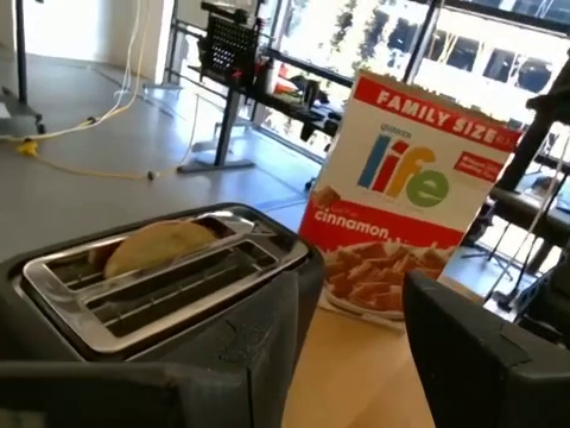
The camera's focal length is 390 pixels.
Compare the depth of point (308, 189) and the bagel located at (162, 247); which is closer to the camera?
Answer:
bagel located at (162, 247)
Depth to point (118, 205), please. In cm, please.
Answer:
228.7
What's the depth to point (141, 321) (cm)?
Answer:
22.7
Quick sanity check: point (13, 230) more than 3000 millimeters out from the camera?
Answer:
No.
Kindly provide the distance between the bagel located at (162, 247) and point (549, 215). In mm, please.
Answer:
796
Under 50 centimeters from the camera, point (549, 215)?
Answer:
No.
